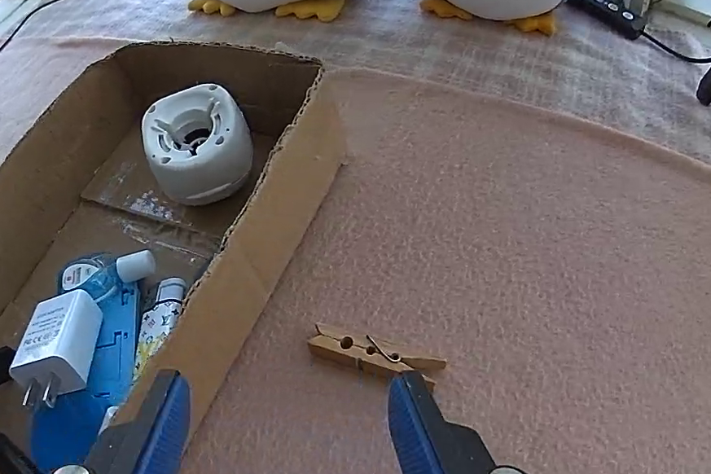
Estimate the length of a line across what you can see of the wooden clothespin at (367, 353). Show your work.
True span: about 5.3 cm
Opposite edges: (311, 337), (429, 372)
Span in pixels = sqrt((429 - 311)^2 + (372 - 337)^2) = 123 px
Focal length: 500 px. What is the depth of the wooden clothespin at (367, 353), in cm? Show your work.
Depth = focal length * true span / span in pixels = 500 * 5.3 / 123 = 21.5 cm
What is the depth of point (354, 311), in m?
0.230
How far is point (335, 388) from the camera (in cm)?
21.2
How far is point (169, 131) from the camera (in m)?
0.253
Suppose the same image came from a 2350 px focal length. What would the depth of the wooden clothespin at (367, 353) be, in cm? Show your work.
Depth = focal length * true span / span in pixels = 2350 * 5.3 / 123 = 101.3 cm
